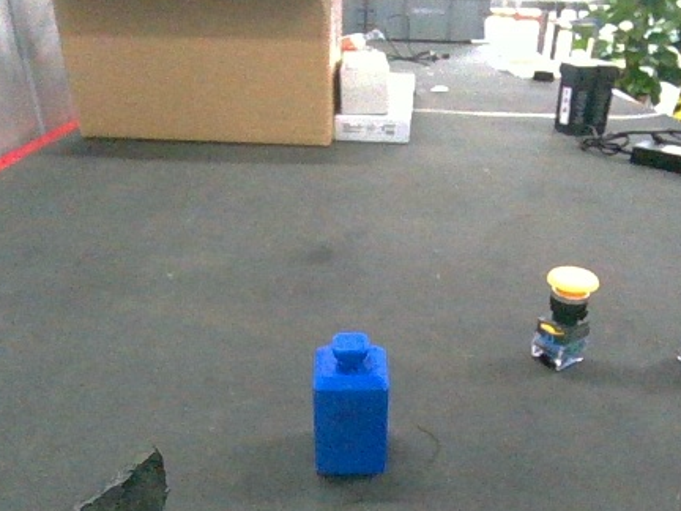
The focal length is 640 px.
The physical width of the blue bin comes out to 4 cm.
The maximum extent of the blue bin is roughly 9 cm.
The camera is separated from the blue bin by 39 cm.
